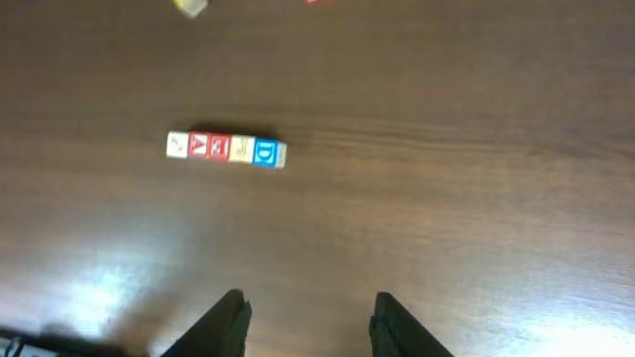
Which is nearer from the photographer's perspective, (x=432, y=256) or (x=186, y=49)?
(x=432, y=256)

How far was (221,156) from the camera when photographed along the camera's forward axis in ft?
1.450

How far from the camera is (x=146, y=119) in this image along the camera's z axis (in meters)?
0.509

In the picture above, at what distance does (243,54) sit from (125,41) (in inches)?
7.78

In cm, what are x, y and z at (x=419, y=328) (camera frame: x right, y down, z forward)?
(2.0, 3.0, 7.2)

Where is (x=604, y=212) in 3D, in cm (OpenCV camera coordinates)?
(28.7, 3.4, 36.5)

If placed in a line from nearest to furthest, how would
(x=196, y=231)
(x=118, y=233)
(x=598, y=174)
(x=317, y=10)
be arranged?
(x=598, y=174) < (x=317, y=10) < (x=196, y=231) < (x=118, y=233)

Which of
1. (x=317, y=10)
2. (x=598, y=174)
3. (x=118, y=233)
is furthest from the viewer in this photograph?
(x=118, y=233)

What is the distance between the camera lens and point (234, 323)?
81 mm

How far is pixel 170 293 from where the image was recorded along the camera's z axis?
49.4 cm

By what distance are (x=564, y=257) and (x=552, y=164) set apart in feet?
0.316

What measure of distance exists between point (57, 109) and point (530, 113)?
662 mm

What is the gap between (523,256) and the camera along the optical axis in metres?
0.383

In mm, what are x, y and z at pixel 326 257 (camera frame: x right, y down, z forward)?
(10, 96, 438)

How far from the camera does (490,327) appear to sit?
15.36 inches

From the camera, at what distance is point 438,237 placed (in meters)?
0.405

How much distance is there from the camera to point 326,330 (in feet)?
1.433

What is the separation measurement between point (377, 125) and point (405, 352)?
37.5 centimetres

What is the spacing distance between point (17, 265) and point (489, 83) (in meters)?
0.743

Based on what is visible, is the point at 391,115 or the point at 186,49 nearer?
the point at 391,115

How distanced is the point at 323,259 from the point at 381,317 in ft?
1.188

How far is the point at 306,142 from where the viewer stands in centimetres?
44.7

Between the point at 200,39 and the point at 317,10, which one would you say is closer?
the point at 317,10
